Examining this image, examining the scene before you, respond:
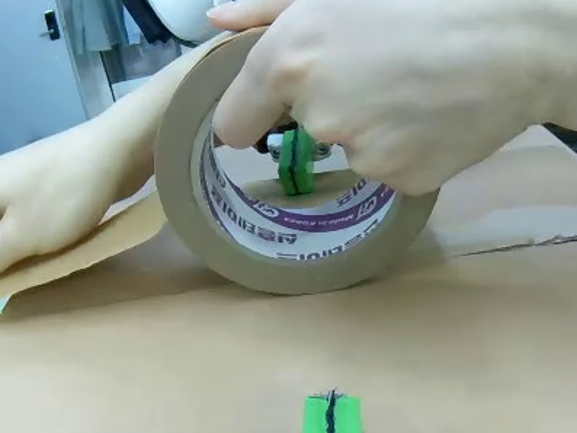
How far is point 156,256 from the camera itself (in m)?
0.283

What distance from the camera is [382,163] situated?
174 millimetres

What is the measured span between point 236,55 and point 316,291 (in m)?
0.106

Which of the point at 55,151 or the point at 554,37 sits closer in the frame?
the point at 554,37

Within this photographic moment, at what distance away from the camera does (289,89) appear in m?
0.171

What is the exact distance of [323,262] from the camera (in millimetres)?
227

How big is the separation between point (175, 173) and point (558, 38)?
0.155m

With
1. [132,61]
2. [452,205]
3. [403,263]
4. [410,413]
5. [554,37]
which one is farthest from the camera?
[132,61]

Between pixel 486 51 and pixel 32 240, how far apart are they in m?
0.222

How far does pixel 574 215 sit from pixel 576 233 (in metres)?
0.020

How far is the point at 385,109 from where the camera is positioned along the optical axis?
16.1 cm

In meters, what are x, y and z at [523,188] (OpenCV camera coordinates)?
(0.136, -0.019, 0.285)

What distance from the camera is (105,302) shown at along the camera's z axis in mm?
249

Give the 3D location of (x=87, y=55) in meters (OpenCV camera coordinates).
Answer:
(-1.549, -1.278, 3.784)

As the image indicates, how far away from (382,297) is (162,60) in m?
4.185

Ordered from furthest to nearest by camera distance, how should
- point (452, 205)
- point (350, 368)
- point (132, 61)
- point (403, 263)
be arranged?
point (132, 61) > point (452, 205) > point (403, 263) > point (350, 368)

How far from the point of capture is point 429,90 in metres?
0.154

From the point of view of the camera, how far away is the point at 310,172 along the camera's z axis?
329mm

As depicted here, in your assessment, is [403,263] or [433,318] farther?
[403,263]

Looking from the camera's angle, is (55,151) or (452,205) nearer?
(55,151)

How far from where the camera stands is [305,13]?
163 mm

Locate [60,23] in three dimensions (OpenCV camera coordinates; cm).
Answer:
(-163.9, -142.9, 341.0)

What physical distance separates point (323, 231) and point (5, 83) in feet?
13.542
